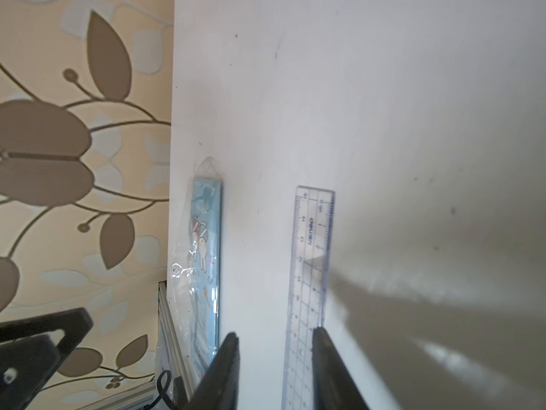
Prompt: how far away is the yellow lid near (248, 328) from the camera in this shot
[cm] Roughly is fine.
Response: not in view

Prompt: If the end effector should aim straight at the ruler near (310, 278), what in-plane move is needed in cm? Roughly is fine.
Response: right by 2 centimeters, up by 1 centimeter

